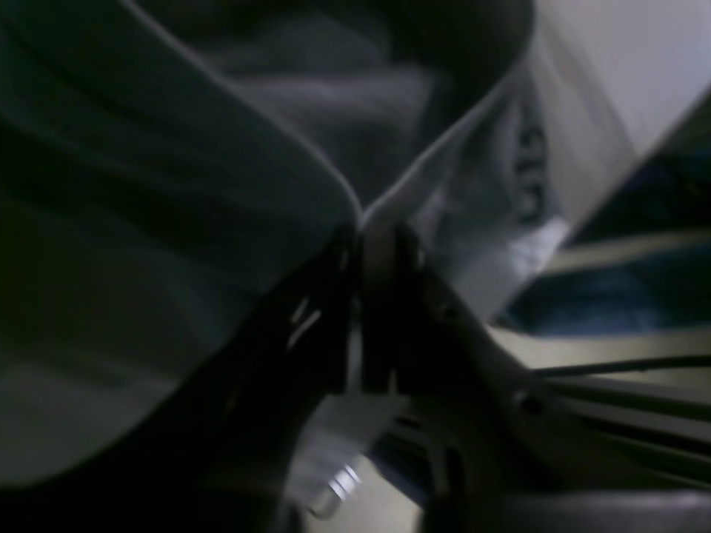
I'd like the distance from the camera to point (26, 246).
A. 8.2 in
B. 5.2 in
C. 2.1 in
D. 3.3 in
B.
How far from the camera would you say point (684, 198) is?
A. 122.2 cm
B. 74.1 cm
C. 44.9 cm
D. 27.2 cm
B.
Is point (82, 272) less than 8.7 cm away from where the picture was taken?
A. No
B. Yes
A.
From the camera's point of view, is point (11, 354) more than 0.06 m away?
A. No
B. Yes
B.
